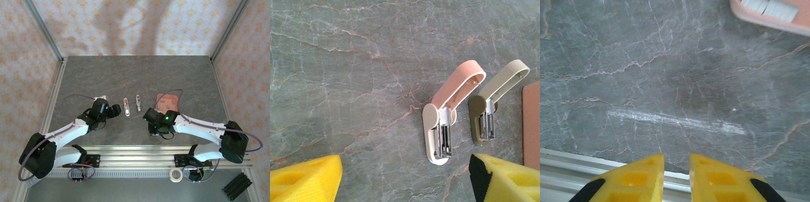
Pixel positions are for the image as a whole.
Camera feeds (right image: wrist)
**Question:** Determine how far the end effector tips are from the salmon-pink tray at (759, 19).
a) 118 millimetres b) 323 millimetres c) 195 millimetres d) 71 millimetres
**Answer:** a)

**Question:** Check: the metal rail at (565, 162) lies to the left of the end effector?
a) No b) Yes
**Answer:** b)

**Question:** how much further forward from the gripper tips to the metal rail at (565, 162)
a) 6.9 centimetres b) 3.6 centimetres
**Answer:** a)

